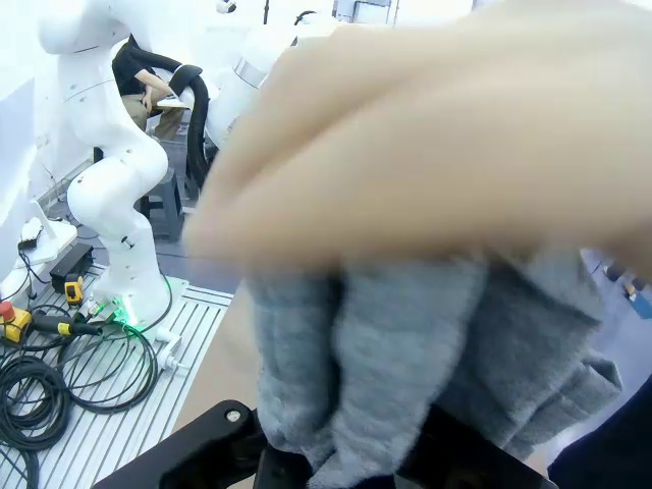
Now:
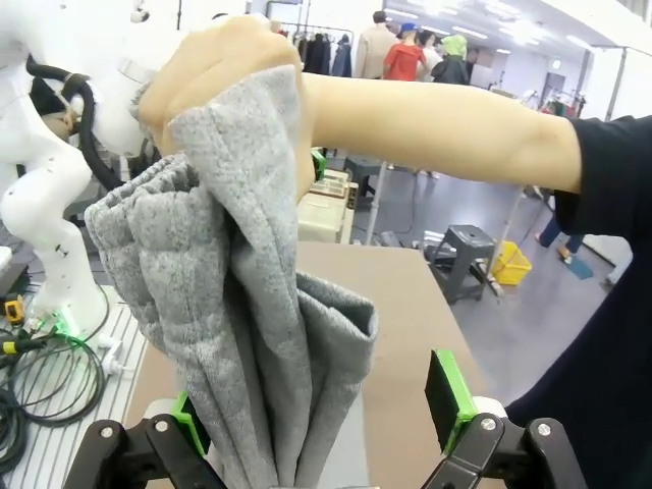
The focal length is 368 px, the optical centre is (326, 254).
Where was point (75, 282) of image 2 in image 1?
[140, 274]
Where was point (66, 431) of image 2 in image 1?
[111, 419]
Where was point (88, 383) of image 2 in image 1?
[140, 374]
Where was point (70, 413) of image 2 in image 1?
[118, 402]
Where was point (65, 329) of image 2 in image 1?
[123, 317]
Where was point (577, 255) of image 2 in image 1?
[642, 293]
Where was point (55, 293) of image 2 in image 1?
[117, 282]
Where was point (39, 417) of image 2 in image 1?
[84, 401]
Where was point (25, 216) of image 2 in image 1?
[93, 204]
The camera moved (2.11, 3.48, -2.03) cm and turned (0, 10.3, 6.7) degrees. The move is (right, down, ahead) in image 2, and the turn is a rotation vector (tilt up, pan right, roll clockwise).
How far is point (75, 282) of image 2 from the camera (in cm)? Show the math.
Match in image 1: (140, 274)
Lens distortion: too large to triangulate
Depth by eye ≈ 66.5 cm
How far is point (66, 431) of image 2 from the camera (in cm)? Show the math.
Match in image 1: (111, 419)
Lens distortion: too large to triangulate
Depth by eye ≈ 51.3 cm
